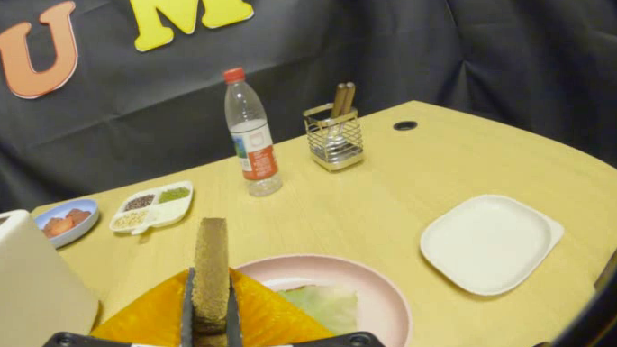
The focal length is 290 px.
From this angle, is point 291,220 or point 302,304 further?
point 291,220

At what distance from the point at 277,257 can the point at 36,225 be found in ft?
0.79

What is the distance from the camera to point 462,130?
54.2 cm

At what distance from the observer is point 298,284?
0.26 meters

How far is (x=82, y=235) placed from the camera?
416 millimetres

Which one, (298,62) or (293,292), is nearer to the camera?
(293,292)

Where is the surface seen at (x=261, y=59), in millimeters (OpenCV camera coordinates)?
(-118, -364, 752)

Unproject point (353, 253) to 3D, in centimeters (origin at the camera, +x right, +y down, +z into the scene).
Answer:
(5.6, 10.4, 31.8)

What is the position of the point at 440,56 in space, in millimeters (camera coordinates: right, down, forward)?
(530, -455, 913)

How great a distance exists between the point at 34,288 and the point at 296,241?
0.30m

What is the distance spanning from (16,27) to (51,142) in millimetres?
465

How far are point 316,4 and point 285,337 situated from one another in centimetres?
90.1

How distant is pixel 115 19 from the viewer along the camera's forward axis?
22.17 inches

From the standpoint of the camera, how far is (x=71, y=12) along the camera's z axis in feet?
1.61

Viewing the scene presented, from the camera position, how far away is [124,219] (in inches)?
17.24

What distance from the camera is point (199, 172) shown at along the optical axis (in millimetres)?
636

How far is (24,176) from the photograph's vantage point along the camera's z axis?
57.6cm

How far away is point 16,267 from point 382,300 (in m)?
0.30

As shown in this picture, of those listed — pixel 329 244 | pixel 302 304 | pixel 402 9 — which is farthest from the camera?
pixel 402 9

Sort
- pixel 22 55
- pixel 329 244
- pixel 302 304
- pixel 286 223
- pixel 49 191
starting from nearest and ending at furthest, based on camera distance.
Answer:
pixel 302 304 → pixel 329 244 → pixel 286 223 → pixel 22 55 → pixel 49 191

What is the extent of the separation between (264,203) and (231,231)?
0.08 m

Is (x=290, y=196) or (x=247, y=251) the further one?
(x=290, y=196)

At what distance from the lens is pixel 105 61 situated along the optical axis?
59.8cm
